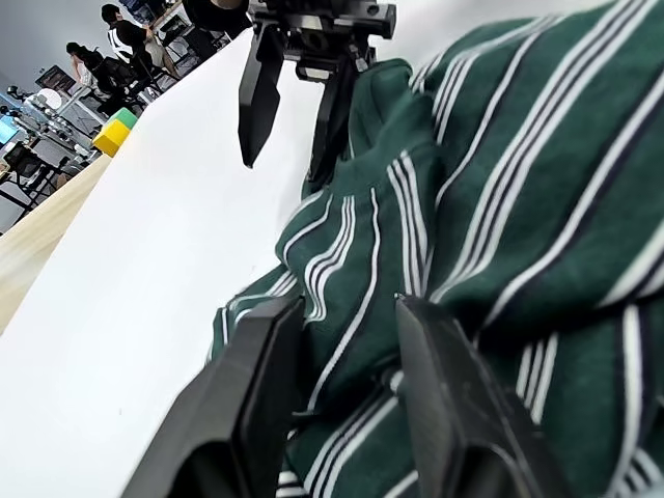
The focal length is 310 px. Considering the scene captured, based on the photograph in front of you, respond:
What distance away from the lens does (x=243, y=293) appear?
0.462ft

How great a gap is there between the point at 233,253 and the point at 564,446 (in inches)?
7.41

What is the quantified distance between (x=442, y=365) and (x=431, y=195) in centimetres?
7.1

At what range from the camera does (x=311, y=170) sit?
180 mm

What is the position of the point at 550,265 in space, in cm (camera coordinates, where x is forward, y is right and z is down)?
(8.8, 5.9, -0.2)

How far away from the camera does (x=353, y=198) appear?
5.35 inches

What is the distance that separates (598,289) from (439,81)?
0.363ft

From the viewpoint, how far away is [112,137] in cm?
58.8

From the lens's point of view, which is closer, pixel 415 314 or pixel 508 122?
pixel 415 314

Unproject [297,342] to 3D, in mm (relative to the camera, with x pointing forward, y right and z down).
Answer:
(87, -12, 20)

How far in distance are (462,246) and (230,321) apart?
0.304 ft

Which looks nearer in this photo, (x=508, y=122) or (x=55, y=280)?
(x=508, y=122)

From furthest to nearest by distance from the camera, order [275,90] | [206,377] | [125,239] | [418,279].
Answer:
[125,239]
[275,90]
[418,279]
[206,377]

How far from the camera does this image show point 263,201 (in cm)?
22.2

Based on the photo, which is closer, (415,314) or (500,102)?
(415,314)

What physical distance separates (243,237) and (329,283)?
0.119 m

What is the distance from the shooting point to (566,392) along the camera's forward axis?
7.9 centimetres

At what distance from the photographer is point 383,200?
0.405 feet

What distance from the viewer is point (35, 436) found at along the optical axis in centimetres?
20.8

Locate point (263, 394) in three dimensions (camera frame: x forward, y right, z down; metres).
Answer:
(0.062, -0.015, 0.024)

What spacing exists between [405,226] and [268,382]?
71 mm

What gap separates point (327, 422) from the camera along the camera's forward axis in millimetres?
96

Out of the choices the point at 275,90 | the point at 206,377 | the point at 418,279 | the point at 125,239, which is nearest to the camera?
the point at 206,377
